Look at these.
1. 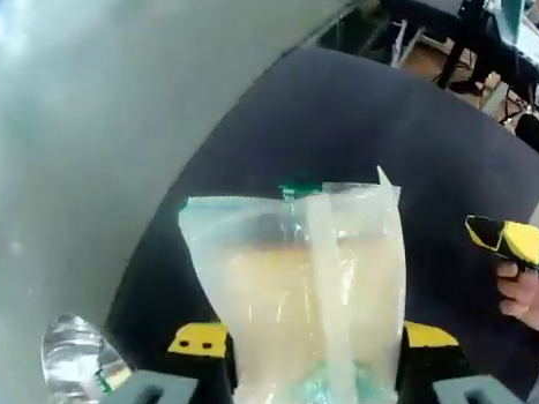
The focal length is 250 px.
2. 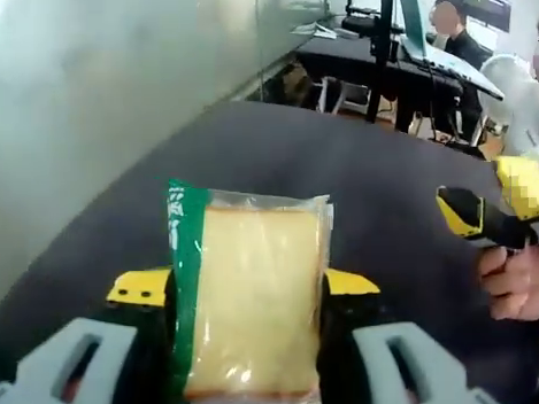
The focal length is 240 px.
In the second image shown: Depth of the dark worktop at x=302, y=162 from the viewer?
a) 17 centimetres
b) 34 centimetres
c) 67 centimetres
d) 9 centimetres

b

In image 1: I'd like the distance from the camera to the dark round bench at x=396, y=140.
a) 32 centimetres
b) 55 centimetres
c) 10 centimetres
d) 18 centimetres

a

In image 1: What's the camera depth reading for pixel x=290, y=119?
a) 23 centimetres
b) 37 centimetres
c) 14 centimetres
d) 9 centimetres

b

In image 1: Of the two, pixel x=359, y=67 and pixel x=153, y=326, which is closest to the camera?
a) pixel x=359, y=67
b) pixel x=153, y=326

b

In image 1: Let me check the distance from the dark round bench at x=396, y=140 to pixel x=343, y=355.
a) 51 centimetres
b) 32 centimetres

b

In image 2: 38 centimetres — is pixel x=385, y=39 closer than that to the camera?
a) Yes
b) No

b

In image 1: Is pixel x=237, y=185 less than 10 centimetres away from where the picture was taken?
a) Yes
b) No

b

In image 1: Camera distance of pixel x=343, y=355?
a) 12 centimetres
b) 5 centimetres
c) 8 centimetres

c

